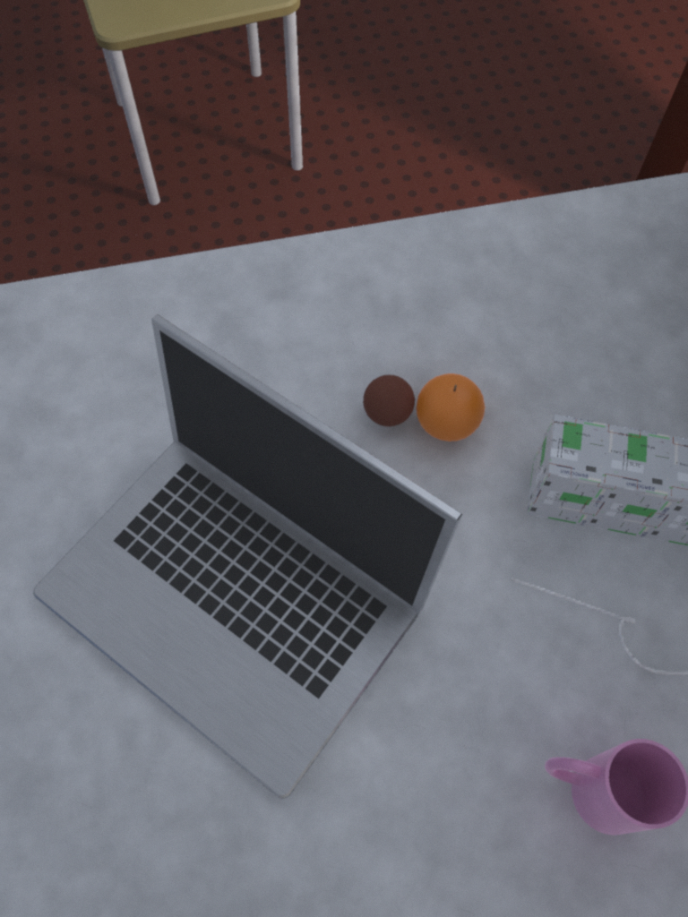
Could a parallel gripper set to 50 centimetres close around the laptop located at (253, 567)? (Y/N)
Y

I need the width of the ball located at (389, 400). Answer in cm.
Around 5.4 centimetres, I'd say.

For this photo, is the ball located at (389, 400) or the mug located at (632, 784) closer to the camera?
The mug sits closer.

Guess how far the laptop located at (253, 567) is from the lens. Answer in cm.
It's about 82.1 centimetres away.

